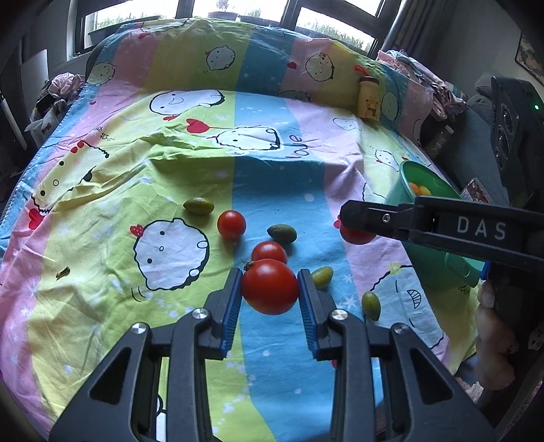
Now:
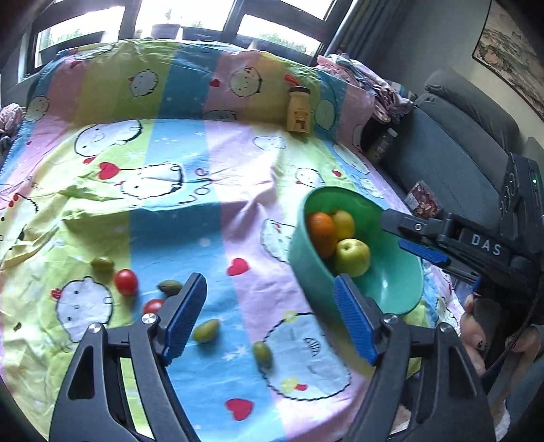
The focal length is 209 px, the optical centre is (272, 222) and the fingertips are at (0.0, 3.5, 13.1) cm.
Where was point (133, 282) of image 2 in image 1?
[241, 223]
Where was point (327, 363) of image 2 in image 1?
[426, 314]
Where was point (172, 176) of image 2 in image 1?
[269, 137]
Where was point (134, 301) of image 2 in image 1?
[236, 246]
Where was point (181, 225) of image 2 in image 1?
[287, 178]
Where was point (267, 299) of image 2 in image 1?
[374, 252]
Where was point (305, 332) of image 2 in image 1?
[408, 283]
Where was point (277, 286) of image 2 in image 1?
[382, 239]
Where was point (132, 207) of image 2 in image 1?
[237, 154]
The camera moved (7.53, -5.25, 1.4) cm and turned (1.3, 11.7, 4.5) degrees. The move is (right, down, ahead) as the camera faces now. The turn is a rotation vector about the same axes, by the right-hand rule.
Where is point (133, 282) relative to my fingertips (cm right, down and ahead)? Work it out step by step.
Match in image 1: (241, 223)
Lens distortion: too large to triangulate
Depth by eye ≈ 17.3 cm
Right of the camera ≈ -14.3 cm
Down from the camera ≈ 6.1 cm
Offset = (right, down, depth) - fingertips = (-14.3, 6.1, 17.3) - (0.0, 3.5, 13.1) = (-14.3, 2.6, 4.2) cm
Between the fingers? no
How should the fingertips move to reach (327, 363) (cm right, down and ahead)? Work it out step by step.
Match in image 1: (426, 314)
Lens distortion: too large to triangulate
Depth by eye ≈ 16.7 cm
Right of the camera ≈ 5.4 cm
Down from the camera ≈ 13.9 cm
Offset = (right, down, depth) - fingertips = (5.4, 13.9, 16.7) - (0.0, 3.5, 13.1) = (5.4, 10.4, 3.6) cm
Between the fingers? no
